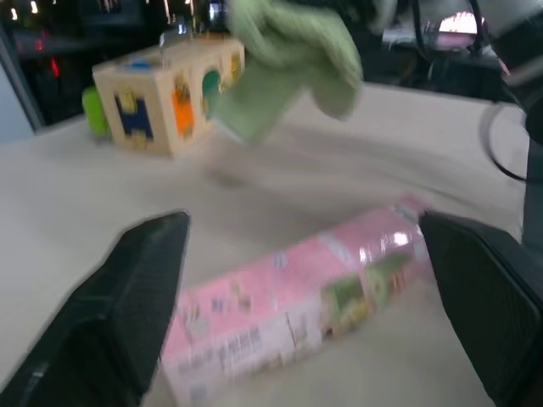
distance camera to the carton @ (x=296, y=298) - 21.5 cm
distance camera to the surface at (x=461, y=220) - 8.5 cm
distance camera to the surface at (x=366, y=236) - 25.9 cm
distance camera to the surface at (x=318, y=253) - 24.5 cm
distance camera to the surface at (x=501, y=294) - 6.4 cm
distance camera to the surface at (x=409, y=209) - 28.7 cm
